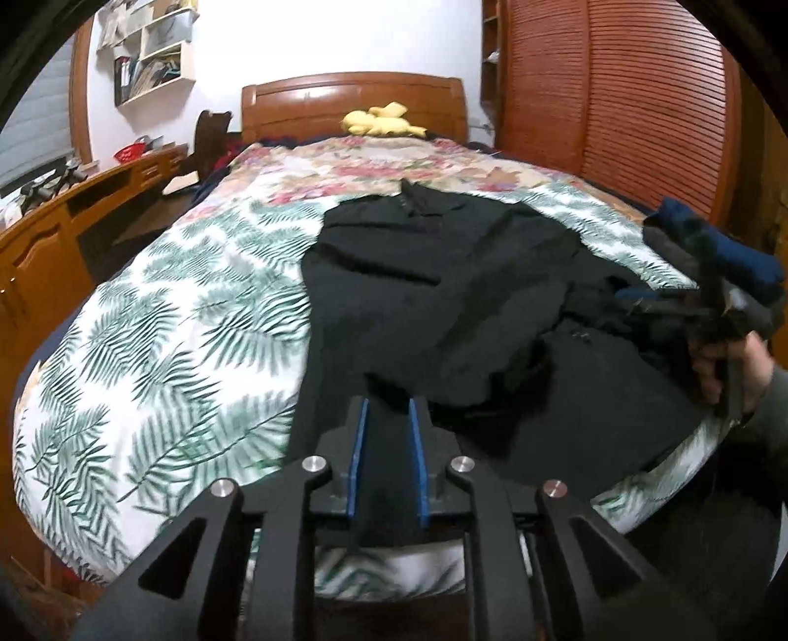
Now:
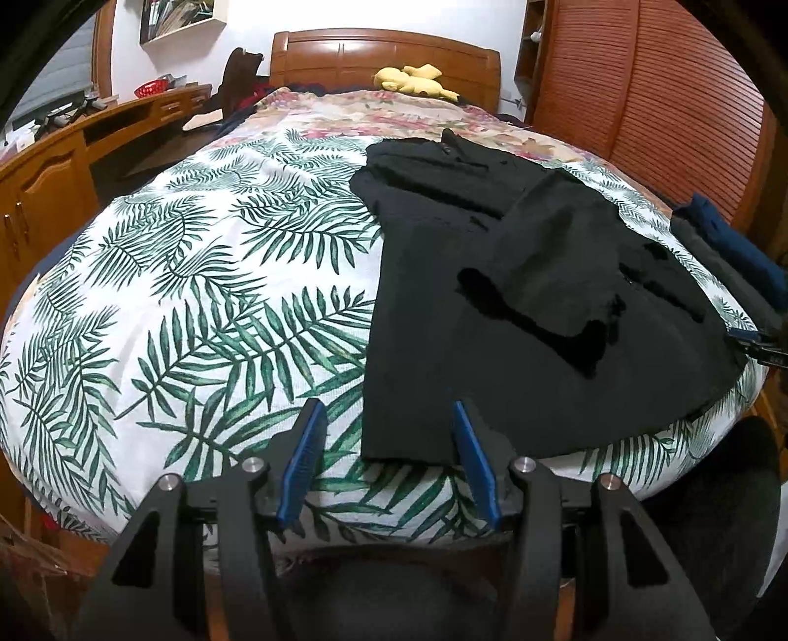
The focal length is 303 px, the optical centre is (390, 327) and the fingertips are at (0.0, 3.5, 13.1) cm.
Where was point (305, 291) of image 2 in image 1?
[245, 399]
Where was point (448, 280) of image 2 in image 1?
[362, 381]
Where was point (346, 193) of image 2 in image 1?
[291, 283]
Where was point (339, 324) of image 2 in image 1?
[269, 431]
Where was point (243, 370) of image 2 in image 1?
[201, 470]
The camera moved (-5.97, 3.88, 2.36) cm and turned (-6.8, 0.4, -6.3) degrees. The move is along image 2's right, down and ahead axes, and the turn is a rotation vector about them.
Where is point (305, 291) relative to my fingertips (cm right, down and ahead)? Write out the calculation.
In image 1: (245, 399)
Lens distortion: too large to triangulate
Estimated depth ≈ 18.3 cm
Right of the camera ≈ -5.4 cm
Down from the camera ≈ -2.3 cm
Offset = (right, down, depth) - fingertips = (-5.4, -2.3, 18.3) - (0.0, 3.5, 13.1) = (-5.4, -5.8, 5.2) cm
If I closed now, would that point be between the fingertips? no
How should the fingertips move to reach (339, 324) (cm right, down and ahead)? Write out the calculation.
In image 1: (269, 431)
Lens distortion: too large to triangulate
Estimated depth ≈ 16.3 cm
Right of the camera = (x - centre x) · depth / focal length = (339 - 390) · 16.3 / 303 = -2.7 cm
Down from the camera = (y - centre y) · depth / focal length = (324 - 327) · 16.3 / 303 = -0.2 cm
Offset = (right, down, depth) - fingertips = (-2.7, -0.2, 16.3) - (0.0, 3.5, 13.1) = (-2.7, -3.7, 3.2) cm
If I closed now, would that point be between the fingertips? no
